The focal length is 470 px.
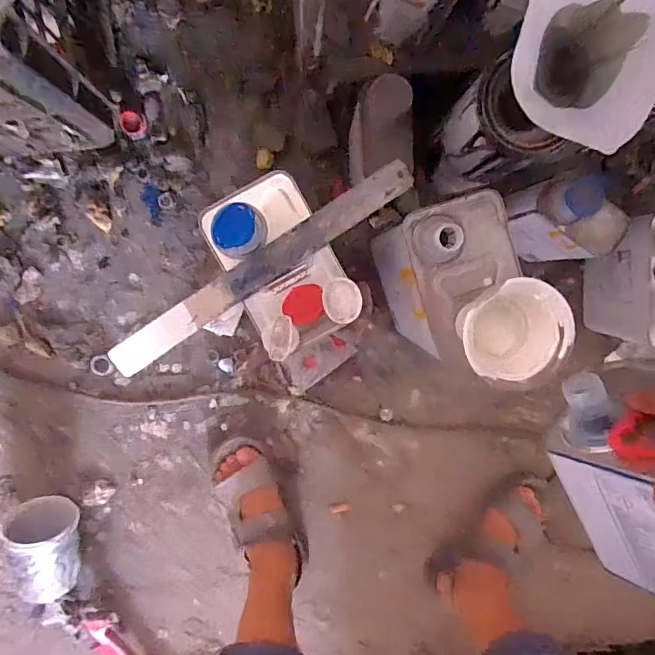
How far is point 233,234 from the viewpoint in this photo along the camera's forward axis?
1.426ft

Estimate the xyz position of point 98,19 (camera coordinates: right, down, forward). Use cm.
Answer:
(-31.4, -42.3, 64.4)

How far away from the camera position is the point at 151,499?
2.517ft

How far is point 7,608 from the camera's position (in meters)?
0.768

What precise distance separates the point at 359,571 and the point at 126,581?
39.5cm

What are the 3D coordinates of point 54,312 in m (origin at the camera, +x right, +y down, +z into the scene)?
(-0.419, -0.024, 0.720)

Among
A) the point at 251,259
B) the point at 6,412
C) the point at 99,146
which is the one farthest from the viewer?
the point at 6,412

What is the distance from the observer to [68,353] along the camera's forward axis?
0.723 m

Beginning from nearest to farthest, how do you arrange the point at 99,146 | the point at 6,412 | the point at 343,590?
the point at 99,146 < the point at 6,412 < the point at 343,590

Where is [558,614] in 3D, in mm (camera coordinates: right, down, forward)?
(361, 448, 734)

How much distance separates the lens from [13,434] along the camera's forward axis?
74.9cm

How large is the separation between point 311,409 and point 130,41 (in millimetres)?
608

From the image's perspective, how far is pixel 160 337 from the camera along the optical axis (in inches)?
18.85

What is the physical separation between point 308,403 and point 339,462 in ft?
0.395

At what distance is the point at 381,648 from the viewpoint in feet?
2.801

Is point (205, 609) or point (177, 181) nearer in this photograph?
point (177, 181)

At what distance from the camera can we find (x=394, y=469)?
801 mm

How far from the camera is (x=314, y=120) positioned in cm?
69.0

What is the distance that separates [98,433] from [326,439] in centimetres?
37.0

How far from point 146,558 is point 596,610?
710 millimetres

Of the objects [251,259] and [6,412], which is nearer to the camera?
[251,259]

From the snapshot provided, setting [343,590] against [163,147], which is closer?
[163,147]

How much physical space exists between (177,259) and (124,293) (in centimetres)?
9.8
